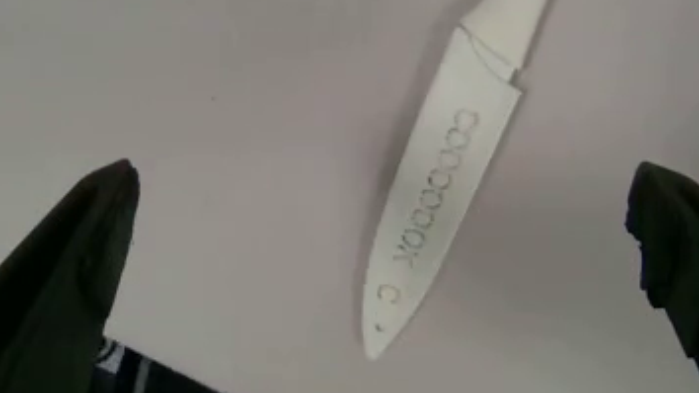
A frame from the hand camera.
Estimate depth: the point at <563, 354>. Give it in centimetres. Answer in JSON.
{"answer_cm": 21.6}

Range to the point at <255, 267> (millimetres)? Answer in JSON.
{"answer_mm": 221}

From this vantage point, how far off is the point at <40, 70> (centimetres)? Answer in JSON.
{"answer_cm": 22.1}

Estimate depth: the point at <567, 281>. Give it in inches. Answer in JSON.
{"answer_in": 8.4}

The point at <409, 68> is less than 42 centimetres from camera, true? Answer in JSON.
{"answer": true}

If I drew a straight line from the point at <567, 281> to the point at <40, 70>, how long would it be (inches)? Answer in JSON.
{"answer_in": 7.5}

